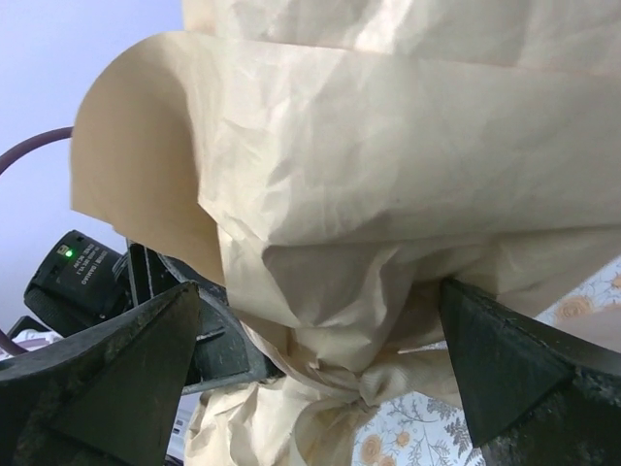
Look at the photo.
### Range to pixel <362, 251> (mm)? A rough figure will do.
112 millimetres.

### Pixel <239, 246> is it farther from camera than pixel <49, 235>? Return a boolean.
False

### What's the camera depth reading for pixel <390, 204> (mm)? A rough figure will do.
96 millimetres.

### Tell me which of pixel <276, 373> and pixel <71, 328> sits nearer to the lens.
Pixel <276, 373>.

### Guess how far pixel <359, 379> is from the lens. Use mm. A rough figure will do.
141 millimetres.

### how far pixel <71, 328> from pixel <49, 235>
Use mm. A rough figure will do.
520 millimetres.

